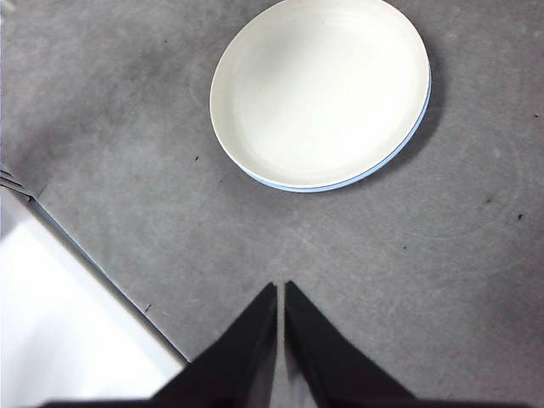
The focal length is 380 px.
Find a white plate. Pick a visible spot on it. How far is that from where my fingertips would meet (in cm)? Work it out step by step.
Where the fingertips would meet: at (281, 294), depth: about 12.3 cm
White plate: at (320, 91), depth: about 37.9 cm
Ahead = object depth - fingertip depth = 37.9 - 12.3 = 25.6 cm
Right of the fingertips: about 4.0 cm
Down from the fingertips: about -14.0 cm
Distance = sqrt(ahead^2 + right^2 + down^2) = sqrt(25.6^2 + 4.0^2 + (-14.0)^2) = 29.5 cm
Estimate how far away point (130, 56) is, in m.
0.495
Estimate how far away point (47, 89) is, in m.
0.528
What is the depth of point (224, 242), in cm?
36.6
